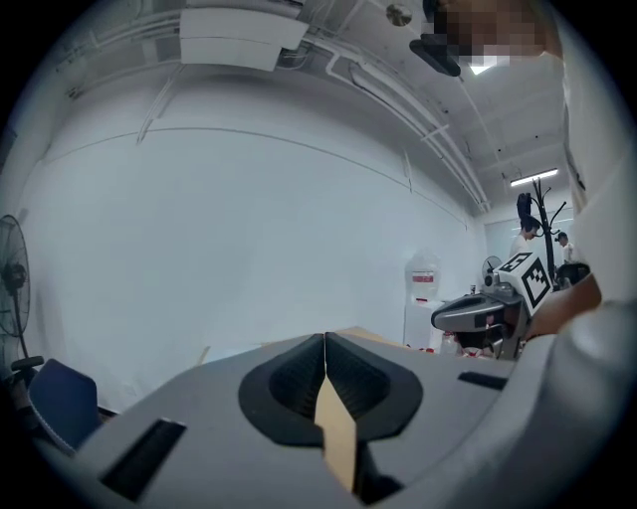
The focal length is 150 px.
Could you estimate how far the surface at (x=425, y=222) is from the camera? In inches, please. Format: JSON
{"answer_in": 64.1}
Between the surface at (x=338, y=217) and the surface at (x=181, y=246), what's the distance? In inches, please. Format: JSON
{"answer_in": 39.2}
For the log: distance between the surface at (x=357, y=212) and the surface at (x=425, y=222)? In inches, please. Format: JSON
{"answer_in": 44.3}
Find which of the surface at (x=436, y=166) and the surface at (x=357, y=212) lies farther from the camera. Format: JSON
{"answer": "surface at (x=436, y=166)"}
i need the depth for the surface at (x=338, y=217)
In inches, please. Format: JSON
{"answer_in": 41.7}
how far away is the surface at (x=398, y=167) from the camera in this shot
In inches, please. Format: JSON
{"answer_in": 59.6}
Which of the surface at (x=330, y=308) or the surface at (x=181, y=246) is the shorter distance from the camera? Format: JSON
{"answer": "surface at (x=181, y=246)"}
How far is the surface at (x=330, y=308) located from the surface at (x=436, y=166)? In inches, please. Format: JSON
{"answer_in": 123.4}
